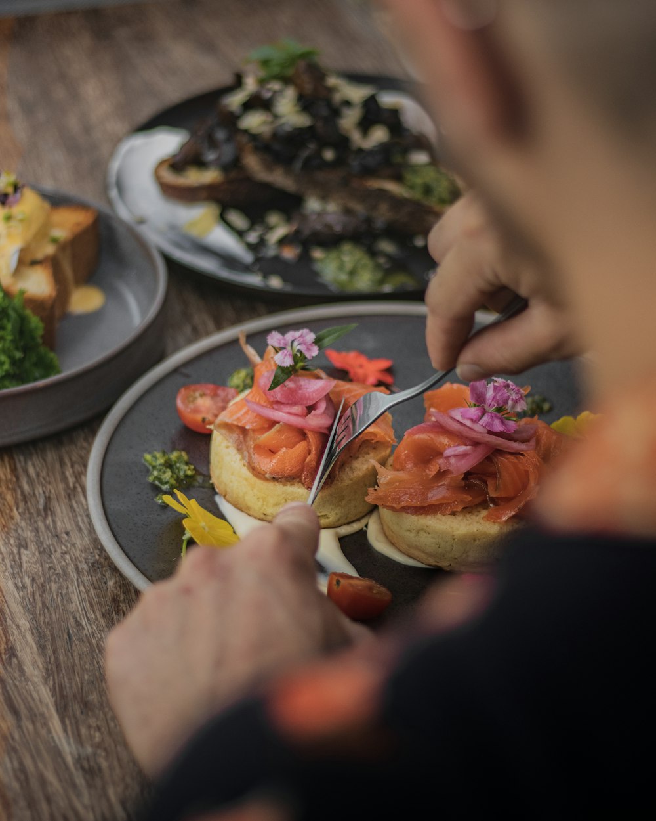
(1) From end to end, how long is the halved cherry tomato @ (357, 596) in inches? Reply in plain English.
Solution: Around 1.1 in long.
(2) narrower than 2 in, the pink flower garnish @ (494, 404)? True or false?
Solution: true
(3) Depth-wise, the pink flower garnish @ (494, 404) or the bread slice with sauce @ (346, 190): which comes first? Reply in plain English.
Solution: Should be the pink flower garnish.
